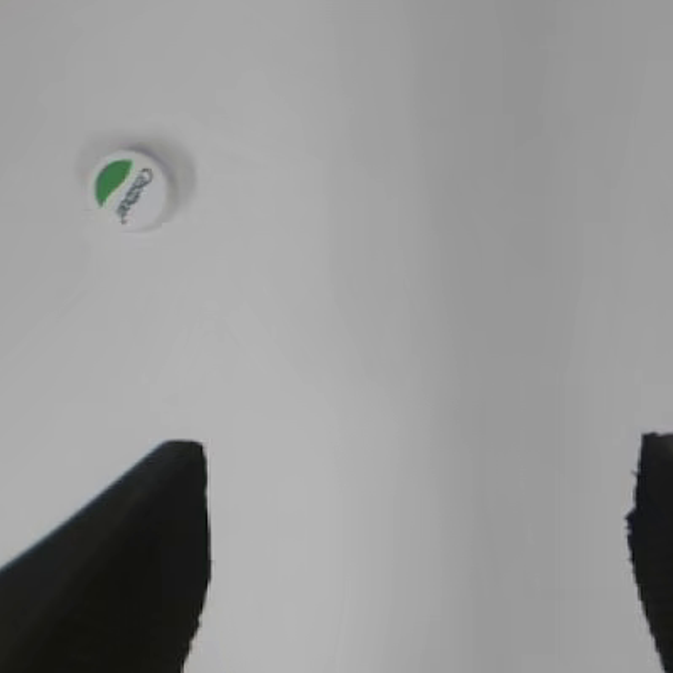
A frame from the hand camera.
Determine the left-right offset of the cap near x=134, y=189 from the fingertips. Left 10.6 centimeters.
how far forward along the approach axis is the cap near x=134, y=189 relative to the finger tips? ~20.8 centimeters.
